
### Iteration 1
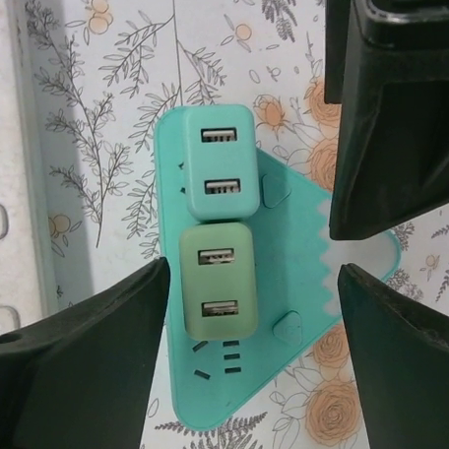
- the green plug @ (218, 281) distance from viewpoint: 0.132 meters
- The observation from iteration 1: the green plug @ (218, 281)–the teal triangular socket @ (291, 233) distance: 0.061 meters

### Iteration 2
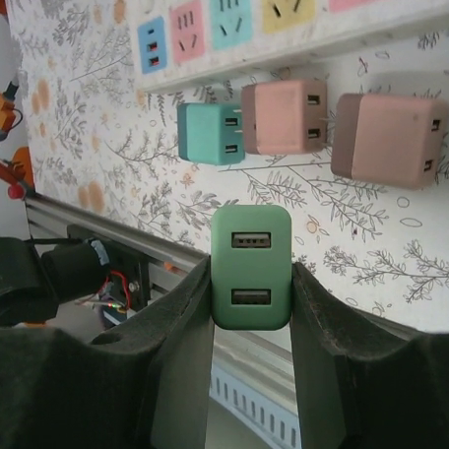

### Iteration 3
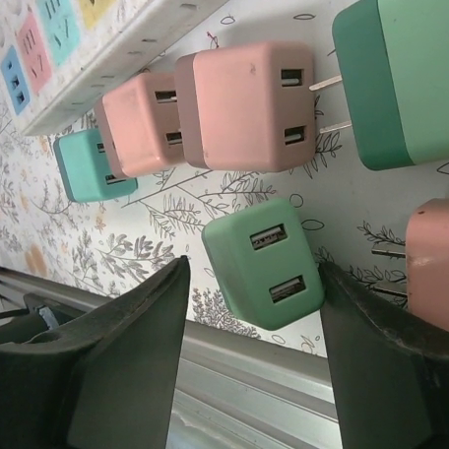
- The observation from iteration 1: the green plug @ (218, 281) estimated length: 0.040 meters
